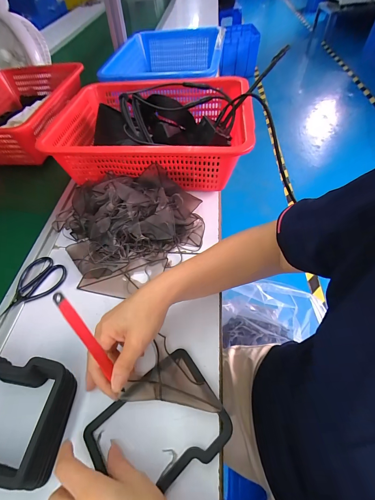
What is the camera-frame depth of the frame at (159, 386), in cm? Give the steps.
Edge pixels: (95, 470), (213, 391)
Real size across the line of sight ≈ 15.6 cm
Apparent size = √((213 − 95)² + (470 − 391)²) = 142 px
Focal length ≈ 240 px
Depth = focal length × real size ÷ apparent size = 240 × 15.6 ÷ 142 = 26.4 cm
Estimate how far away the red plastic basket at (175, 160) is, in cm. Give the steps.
Edge pixels: (36, 143), (255, 132)
Real size across the line of sight ≈ 46.0 cm
Apparent size = √((255 − 36)² + (143 − 132)²) = 219 px
Depth = focal length × real size ÷ apparent size = 240 × 46.0 ÷ 219 = 50.4 cm
